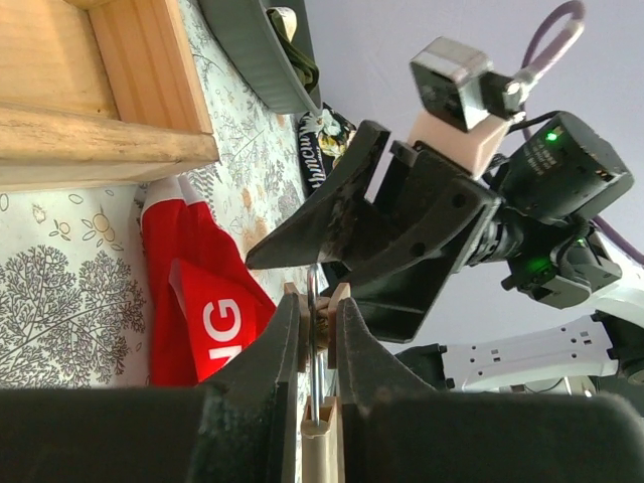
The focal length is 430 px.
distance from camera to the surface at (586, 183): 26.0 centimetres.
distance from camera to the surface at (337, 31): 73.9 centimetres.
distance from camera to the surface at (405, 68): 74.8 centimetres.
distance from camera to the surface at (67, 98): 21.2 centimetres.
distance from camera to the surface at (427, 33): 72.4 centimetres.
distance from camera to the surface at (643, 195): 76.7 centimetres.
